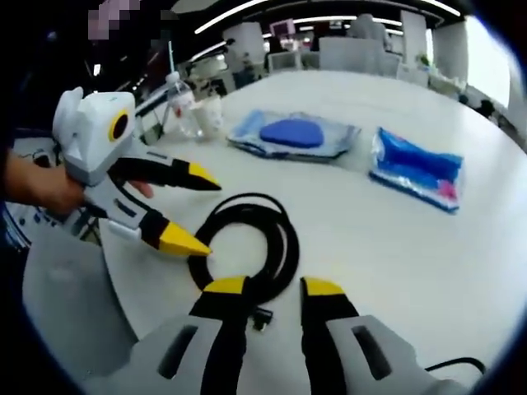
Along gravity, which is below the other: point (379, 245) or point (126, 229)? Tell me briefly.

The one that's lower is point (379, 245).

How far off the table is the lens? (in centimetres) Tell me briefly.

The lens's height over the table is 14.0 centimetres.

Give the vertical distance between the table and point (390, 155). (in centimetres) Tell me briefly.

Relative to the table, the height of point (390, 155) is 1.8 centimetres.

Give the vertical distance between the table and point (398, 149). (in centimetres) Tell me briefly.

Point (398, 149) is 2.7 centimetres above the table.

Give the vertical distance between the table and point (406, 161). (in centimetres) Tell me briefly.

Relative to the table, the height of point (406, 161) is 1.7 centimetres.

